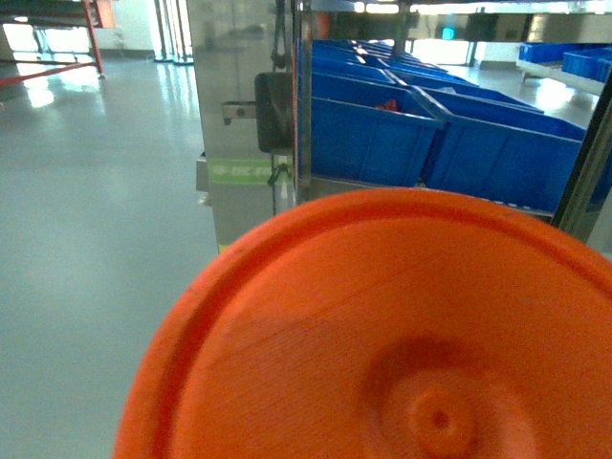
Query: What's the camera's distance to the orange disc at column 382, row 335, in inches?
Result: 3.6 in
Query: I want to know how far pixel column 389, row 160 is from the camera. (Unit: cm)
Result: 83.7 cm
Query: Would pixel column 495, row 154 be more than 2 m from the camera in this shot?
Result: no
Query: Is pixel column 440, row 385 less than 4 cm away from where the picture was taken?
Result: no
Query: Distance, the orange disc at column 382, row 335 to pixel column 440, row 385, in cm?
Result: 1.7 cm
